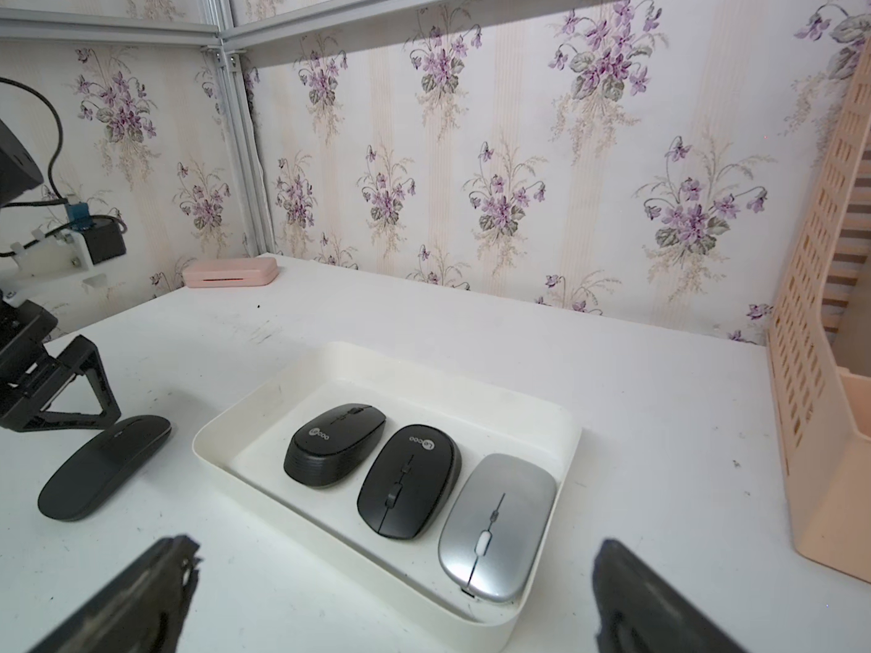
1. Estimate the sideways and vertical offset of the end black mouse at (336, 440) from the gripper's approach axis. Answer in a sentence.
To center the end black mouse at (336, 440) on the tool axis, the gripper moves 37 millimetres left and 147 millimetres down.
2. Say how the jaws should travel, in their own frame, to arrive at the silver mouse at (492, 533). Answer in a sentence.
Measured from the fingertips in gripper coordinates, the silver mouse at (492, 533) lies 72 millimetres right, 144 millimetres down and 121 millimetres forward.
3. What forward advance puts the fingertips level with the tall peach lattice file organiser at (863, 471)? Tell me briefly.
103 millimetres from the fingertips.
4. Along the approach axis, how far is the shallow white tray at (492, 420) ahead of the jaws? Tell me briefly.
About 241 millimetres.
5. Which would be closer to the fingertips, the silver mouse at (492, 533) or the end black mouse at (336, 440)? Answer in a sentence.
The closer one is the silver mouse.
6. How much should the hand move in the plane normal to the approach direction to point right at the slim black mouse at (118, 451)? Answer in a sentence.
It's 231 millimetres left and 169 millimetres down in the gripper's frame.
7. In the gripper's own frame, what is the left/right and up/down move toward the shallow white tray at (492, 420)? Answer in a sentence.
It's 102 millimetres right and 155 millimetres down.
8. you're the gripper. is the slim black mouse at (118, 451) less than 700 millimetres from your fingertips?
yes
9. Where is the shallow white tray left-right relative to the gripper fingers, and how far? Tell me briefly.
Roughly 102 millimetres right for the shallow white tray.
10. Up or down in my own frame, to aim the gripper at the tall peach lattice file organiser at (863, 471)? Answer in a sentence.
It's down in the gripper's frame.
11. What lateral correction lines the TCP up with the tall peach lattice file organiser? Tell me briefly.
Should be 254 millimetres right.
